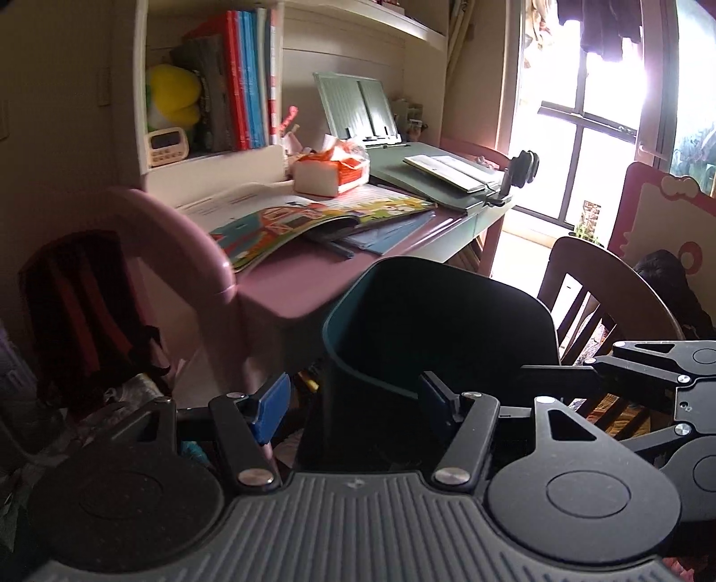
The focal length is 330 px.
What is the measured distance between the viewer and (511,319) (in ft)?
1.28

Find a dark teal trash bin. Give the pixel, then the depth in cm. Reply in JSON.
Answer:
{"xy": [430, 323], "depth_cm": 44.2}

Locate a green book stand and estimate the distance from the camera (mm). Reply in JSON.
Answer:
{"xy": [358, 108], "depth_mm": 856}

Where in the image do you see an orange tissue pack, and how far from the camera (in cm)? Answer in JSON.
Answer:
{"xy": [334, 173], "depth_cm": 52.1}

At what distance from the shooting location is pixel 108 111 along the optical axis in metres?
0.47

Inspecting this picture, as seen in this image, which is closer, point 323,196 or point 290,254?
point 290,254

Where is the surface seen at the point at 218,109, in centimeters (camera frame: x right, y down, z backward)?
(-25.1, -34.7, -51.0)

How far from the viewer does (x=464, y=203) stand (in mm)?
614

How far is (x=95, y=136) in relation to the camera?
1.537ft

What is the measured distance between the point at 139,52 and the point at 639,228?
139.3 cm

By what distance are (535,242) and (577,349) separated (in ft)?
8.08

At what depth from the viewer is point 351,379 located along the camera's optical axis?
25.1cm

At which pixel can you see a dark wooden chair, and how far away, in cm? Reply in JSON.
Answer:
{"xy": [600, 305], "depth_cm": 44.3}

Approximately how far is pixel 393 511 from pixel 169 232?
366mm

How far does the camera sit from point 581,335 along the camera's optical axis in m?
0.48

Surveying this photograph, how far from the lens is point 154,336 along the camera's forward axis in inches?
25.50

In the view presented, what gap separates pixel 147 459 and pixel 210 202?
532mm

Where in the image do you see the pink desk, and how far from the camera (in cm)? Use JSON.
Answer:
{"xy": [296, 282], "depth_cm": 35.6}

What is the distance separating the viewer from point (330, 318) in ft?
0.96

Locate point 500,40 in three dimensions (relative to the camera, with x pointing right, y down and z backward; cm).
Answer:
(56.8, -100.1, -92.7)

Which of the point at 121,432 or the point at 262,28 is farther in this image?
the point at 262,28

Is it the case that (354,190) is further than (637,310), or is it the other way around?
(354,190)
